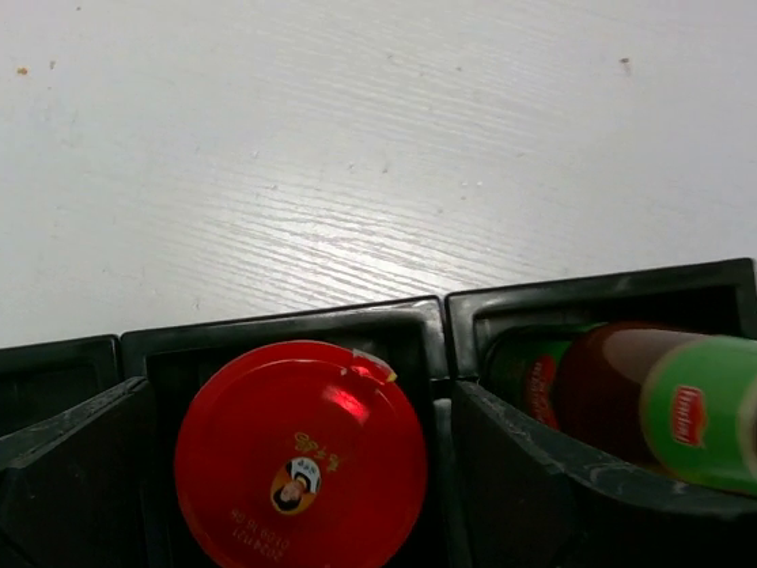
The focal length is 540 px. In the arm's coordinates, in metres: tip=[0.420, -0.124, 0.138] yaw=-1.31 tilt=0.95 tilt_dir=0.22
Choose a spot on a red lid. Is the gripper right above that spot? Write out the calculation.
Red lid: at (301, 461)
Spot straight below the gripper: (300, 391)
Offset right in the picture ≈ -0.001 m
Offset up in the picture ≈ -0.017 m
Picture right, in the arm's axes = (cos(yaw), sin(yaw)) = (cos(-1.31), sin(-1.31)) = (0.258, -0.966)
Picture up, in the arm's axes = (-sin(yaw), cos(yaw)) = (0.966, 0.258)
Move = offset right × picture right + offset up × picture up = -0.001 × (0.258, -0.966) + (-0.017) × (0.966, 0.258) = (-0.017, -0.003) m
New position = tip + move = (0.420, -0.124) + (-0.017, -0.003) = (0.403, -0.127) m
Distance to move = √((-0.017)² + (-0.003)²) = 0.017 m
Lined up (within 0.02 m)? 0.017 < 0.02, so yes
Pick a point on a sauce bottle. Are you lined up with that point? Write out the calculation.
Sauce bottle: at (666, 397)
Spot straight below the gripper: (300, 391)
Offset right in the picture ≈ 0.095 m
Offset up in the picture ≈ -0.001 m
Picture right, in the arm's axes = (cos(yaw), sin(yaw)) = (cos(-1.31), sin(-1.31)) = (0.258, -0.966)
Picture up, in the arm's axes = (-sin(yaw), cos(yaw)) = (0.966, 0.258)
Move = offset right × picture right + offset up × picture up = 0.095 × (0.258, -0.966) + (-0.001) × (0.966, 0.258) = (0.024, -0.092) m
New position = tip + move = (0.420, -0.124) + (0.024, -0.092) = (0.444, -0.216) m
Distance to move = √(0.024² + (-0.092)²) = 0.095 m
Lined up (within 0.02 m)? 0.095 ≥ 0.02, so no
